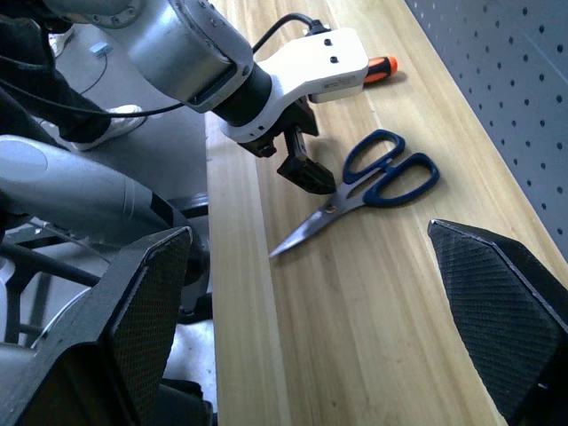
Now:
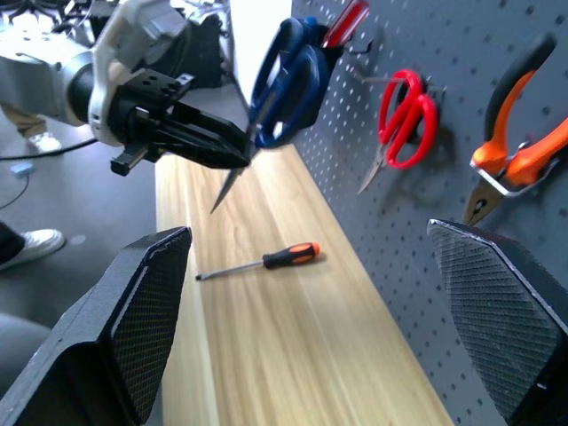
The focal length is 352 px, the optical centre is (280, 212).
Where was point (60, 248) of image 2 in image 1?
[143, 123]
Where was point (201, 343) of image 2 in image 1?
[248, 173]
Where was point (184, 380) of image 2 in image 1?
[229, 208]
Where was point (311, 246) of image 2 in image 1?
[385, 60]
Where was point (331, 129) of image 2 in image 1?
out of view
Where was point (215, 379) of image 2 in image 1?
[263, 207]
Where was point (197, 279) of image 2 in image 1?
hidden
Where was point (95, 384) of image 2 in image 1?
on the gripper
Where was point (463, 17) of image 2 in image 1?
out of view
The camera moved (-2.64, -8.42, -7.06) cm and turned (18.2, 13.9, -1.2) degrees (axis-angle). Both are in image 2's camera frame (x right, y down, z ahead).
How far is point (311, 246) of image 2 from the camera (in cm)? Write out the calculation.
Same point in image 1: (385, 60)
Lens distortion: small
Corrected for the turn = (385, 60) rotated by (-18.2, -13.9, 1.2) degrees = (293, 185)
Parallax in y = 185 − 246 = -61 px
Pixels from centre = 185 − 212 = -27 px
Depth = (focal length × move down − pixels from centre × move ahead) / parallax = (352 × (-8.42) − (-27) × (-7.06)) / (-61) = (-2963.84 − 190.62) / (-61) = -3154.46 / (-61) = 51.7 cm
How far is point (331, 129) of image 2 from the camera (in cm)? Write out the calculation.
Same point in image 1: out of view, so can't triangulate
Estimated depth ≈ 55.5 cm
